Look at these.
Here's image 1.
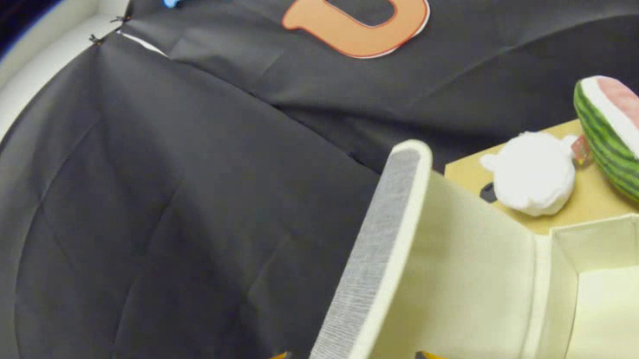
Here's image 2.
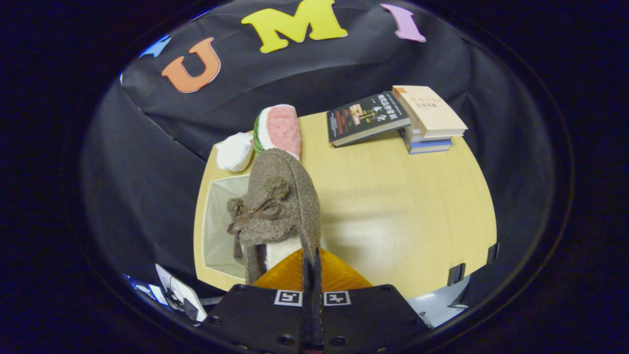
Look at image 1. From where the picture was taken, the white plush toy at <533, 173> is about 13.7 inches away.
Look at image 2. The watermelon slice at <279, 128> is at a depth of 18.1 inches.
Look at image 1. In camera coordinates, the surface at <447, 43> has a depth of 20.9 inches.
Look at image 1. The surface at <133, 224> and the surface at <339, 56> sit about 29.8 inches from each other.
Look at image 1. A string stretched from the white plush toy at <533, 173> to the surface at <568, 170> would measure 2.5 inches.
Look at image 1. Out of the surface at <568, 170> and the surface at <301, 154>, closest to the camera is the surface at <568, 170>.
